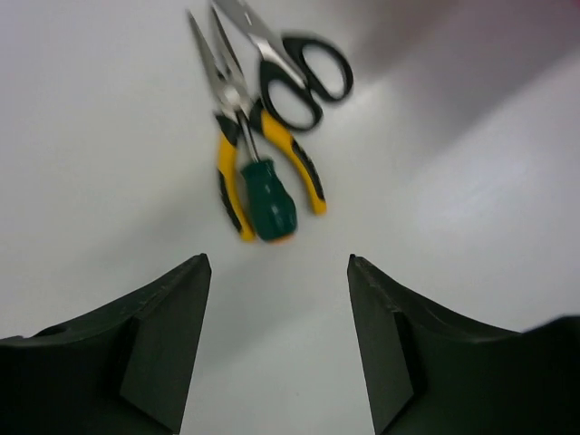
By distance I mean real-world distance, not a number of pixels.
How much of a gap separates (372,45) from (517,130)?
0.407 feet

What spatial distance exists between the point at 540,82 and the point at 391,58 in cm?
11.0

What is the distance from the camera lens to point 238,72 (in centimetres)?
24.7

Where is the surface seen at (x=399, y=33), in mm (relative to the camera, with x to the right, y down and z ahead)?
(74, -129, 246)

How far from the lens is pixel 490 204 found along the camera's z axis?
271mm

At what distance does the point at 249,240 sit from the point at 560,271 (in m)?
0.25

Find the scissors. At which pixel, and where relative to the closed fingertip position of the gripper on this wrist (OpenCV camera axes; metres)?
[304,77], offset (0.014, -0.117, 0.098)

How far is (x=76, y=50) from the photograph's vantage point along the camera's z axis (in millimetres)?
249

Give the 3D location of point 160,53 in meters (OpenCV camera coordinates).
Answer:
(-0.093, -0.116, 0.248)

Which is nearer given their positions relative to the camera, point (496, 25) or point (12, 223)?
point (496, 25)

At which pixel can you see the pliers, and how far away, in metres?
(227,168), 0.255 metres

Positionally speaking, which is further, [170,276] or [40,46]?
[40,46]

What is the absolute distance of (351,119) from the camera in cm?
25.8

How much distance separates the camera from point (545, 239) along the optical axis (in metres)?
0.28

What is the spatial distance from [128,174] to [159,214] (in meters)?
0.04

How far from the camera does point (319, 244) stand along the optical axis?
27.6 cm

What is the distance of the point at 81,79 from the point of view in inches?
9.97

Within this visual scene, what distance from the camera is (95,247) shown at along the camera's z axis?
11.05 inches

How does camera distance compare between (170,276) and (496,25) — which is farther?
(496,25)
